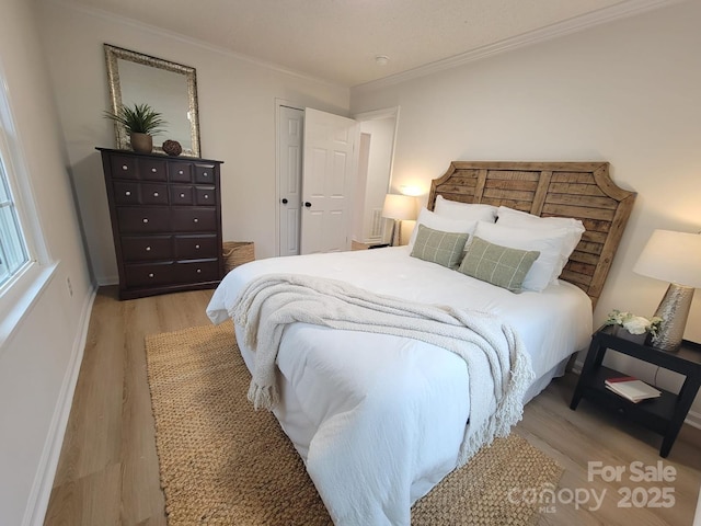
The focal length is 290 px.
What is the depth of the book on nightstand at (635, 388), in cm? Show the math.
Edge pixels: (604, 381), (660, 394)
Real size ≈ 32.8 cm
Size in the image = √((660 - 604)² + (394 - 381)²) = 57 px
Depth = focal length · real size / size in the image = 290 · 32.8 / 57 = 166.9 cm
